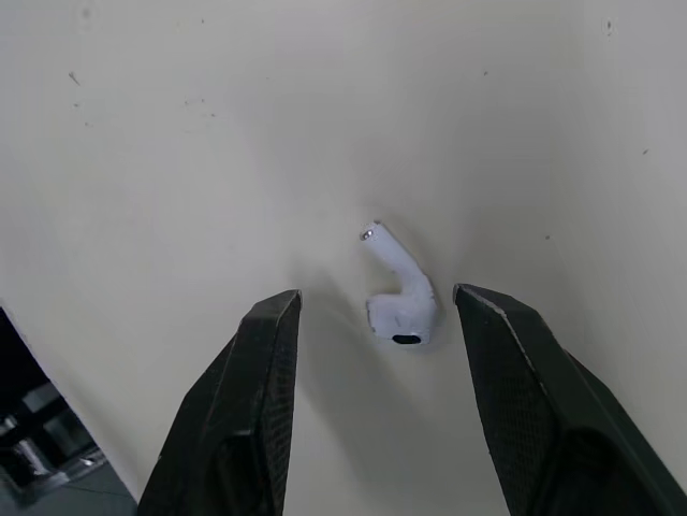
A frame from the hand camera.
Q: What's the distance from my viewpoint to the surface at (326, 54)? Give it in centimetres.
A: roughly 9.8 cm
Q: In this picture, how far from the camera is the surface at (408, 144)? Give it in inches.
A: roughly 4.0 in
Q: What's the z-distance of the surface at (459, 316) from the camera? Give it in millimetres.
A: roughly 102 mm
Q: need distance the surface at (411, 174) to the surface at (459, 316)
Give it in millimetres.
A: roughly 36 mm
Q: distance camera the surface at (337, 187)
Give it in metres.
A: roughly 0.105 m
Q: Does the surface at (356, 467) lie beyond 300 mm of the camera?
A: no
